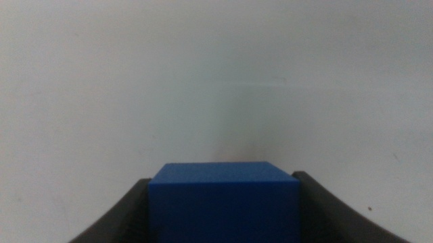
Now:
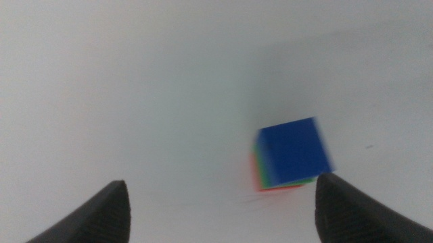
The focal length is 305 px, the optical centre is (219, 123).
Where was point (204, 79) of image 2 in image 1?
[170, 48]
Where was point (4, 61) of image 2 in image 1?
out of view
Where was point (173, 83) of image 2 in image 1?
[126, 41]
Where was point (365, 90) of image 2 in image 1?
[378, 124]
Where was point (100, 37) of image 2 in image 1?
out of view
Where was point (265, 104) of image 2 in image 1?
[242, 106]
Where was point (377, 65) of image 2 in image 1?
[403, 95]
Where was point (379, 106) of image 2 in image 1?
[389, 150]
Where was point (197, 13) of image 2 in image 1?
out of view
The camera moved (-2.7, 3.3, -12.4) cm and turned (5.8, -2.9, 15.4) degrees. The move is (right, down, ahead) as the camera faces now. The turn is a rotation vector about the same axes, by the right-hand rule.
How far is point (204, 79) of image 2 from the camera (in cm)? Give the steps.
In image 1: (170, 48)
Lens distortion: small
Without the rotation = (170, 48) rotated by (-5.8, 2.9, -15.4) degrees = (173, 93)
Disparity in x = 173 - 204 = -31 px
Pixels from centre = 173 - 219 = -46 px
Depth = (focal length · move right - pixels from centre · move ahead) / disparity = (305 · (-2.7) - (-46) · (-12.4)) / (-31) = (-823.5 - 570.4) / (-31) = -1393.9 / (-31) = 45.0 cm
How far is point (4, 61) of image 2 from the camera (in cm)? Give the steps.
In image 1: out of view, so can't triangulate
Depth ≈ 48.7 cm
